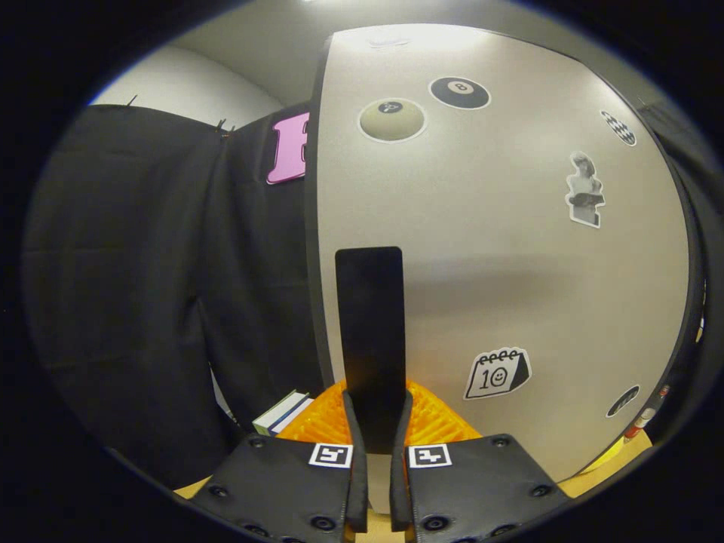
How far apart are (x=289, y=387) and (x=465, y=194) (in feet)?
2.695

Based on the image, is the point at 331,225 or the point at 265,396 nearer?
the point at 331,225

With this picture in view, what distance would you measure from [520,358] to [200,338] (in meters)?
1.017

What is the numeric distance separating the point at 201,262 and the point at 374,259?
0.982 meters

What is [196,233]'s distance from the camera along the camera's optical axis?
32.34 inches

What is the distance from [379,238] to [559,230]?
112 mm

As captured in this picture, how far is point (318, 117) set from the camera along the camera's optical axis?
0.497 ft

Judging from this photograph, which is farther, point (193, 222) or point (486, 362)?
point (193, 222)

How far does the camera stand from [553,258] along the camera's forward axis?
4.51 inches

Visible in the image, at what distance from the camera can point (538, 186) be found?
4.47 inches

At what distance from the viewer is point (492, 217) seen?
12.4cm

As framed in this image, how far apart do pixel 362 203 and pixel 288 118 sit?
0.956m

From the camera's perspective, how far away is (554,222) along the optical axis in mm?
113

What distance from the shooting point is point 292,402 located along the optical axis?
46.3cm

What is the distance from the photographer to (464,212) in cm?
12.8

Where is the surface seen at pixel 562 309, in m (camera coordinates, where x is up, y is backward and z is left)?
(-0.026, -0.114, -0.123)

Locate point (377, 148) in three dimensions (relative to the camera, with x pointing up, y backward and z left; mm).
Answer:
(89, -139, -8)

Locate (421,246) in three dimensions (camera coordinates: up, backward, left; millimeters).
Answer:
(16, -136, -33)

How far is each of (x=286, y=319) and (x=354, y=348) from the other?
2.173ft

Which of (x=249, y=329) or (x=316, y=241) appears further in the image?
(x=249, y=329)

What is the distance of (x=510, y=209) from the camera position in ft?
0.394
